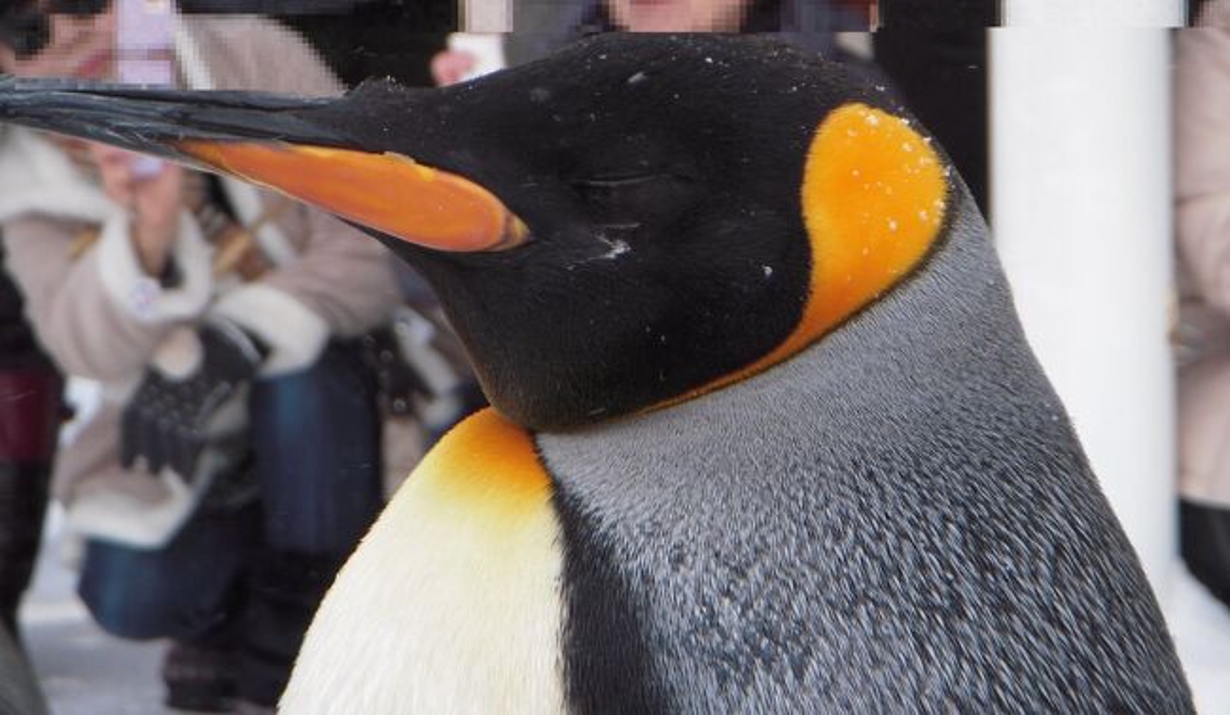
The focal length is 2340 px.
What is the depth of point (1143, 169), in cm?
206.3
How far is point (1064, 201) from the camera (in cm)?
205.9
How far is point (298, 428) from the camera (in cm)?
230.7
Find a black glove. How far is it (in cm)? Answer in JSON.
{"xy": [193, 405], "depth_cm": 234.0}
